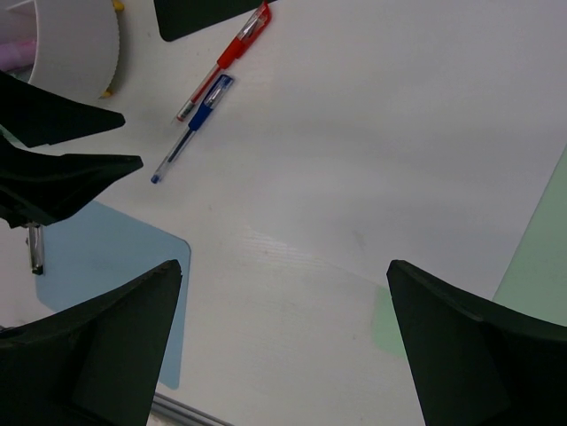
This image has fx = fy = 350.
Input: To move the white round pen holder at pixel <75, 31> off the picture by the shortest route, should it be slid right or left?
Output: Left
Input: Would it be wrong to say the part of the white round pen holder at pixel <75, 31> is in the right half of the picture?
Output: Yes
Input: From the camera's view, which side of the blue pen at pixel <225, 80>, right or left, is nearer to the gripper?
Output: Right
